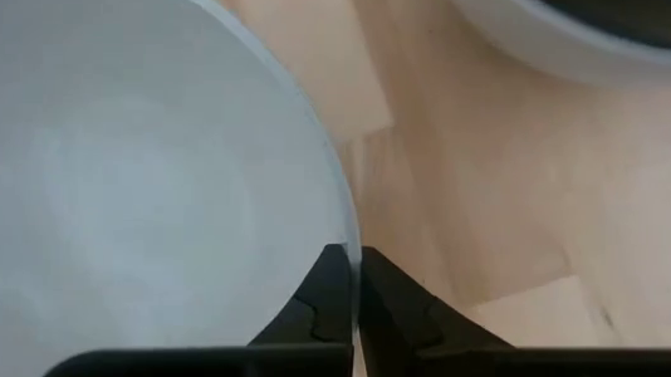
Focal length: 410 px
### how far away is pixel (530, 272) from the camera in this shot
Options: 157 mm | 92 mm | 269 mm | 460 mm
157 mm

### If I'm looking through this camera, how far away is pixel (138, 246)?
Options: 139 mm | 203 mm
139 mm

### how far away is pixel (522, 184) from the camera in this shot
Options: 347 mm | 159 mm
159 mm

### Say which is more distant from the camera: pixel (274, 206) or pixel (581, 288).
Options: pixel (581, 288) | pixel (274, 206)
pixel (581, 288)

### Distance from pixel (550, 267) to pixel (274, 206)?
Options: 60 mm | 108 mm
108 mm

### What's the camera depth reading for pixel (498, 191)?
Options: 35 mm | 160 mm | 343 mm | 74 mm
160 mm

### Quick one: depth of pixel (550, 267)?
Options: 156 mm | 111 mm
156 mm

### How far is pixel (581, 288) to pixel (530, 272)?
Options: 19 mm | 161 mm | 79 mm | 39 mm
19 mm

